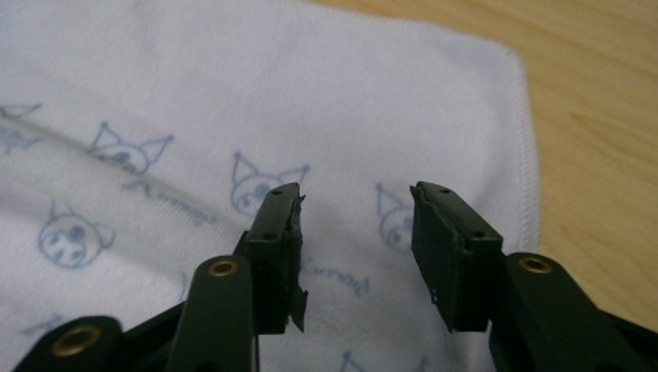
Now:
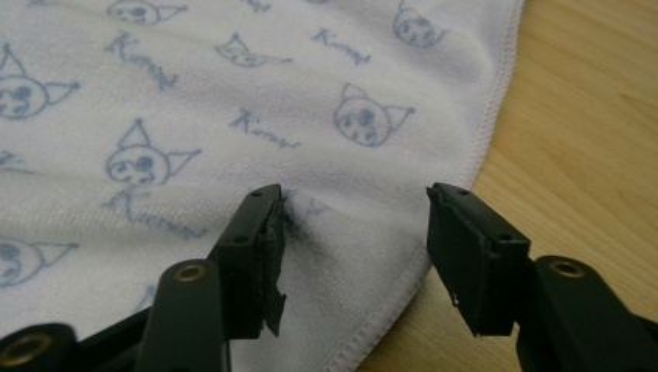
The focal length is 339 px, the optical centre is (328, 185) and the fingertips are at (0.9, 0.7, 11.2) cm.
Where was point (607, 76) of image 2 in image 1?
[558, 94]
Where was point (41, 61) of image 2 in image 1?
out of view
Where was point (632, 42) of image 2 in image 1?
[587, 53]
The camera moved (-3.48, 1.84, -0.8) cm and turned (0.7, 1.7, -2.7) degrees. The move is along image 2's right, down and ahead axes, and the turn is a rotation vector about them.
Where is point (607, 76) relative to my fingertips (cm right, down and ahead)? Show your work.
Same point in image 1: (558, 94)
Lens distortion: small
With the camera's turn undone = (558, 94) rotated by (-0.7, -1.7, 2.7) degrees = (547, 111)
Shift in x = 547 − 607 = -60 px
Pixels from centre = 547 − 328 = 219 px
Depth = (focal length × move right − pixels from centre × move ahead) ÷ shift = (339 × (-3.48) − 219 × (-0.8)) ÷ (-60) = (-1179.72 − (-175.2)) ÷ (-60) = -1004.52 ÷ (-60) = 16.7 cm
Right of the camera ≈ 13.9 cm
Down from the camera ≈ -5.4 cm
From the fingertips = (right, down, depth) − fingertips = (13.9, -5.4, 16.7) − (0.9, 0.7, 11.2) = (13.0, -6.1, 5.5) cm
If I closed now, would that point be between the fingertips? no
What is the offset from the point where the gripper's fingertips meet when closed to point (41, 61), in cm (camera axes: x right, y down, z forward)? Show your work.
Same point in image 1: out of view, so can't triangulate
Depth ≈ 12.2 cm
Right of the camera ≈ -10.5 cm
Down from the camera ≈ -4.5 cm
From the fingertips = (right, down, depth) − fingertips = (-10.5, -4.5, 12.2) − (0.9, 0.7, 11.2) = (-11.4, -5.2, 1.0) cm
If I closed now, would that point be between the fingertips? no
